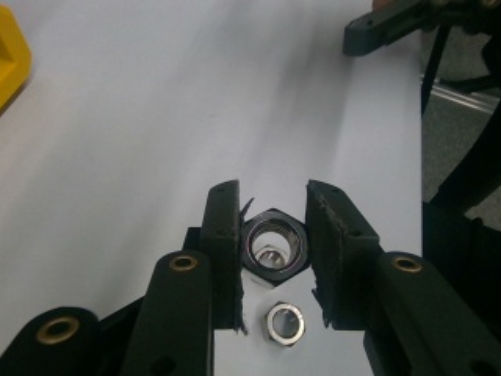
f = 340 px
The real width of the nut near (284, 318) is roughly 2.1 centimeters.
